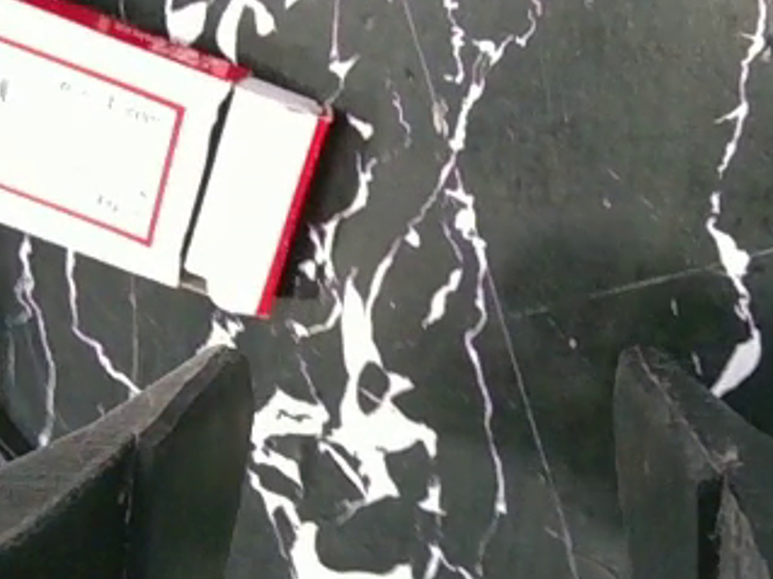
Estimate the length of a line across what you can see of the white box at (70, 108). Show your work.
Real size: about 4.1 cm
Endpoints: (23, 232), (105, 17)
Size in the image = sqrt((105 - 23)^2 + (232 - 17)^2) = 230 px
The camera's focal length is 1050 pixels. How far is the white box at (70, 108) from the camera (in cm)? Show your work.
Depth = focal length * real size / size in the image = 1050 * 4.1 / 230 = 18.7 cm
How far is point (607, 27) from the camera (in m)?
0.160
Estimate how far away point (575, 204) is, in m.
0.166
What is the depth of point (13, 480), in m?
0.095
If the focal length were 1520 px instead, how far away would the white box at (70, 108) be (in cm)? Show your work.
Depth = focal length * real size / size in the image = 1520 * 4.1 / 230 = 27.1 cm
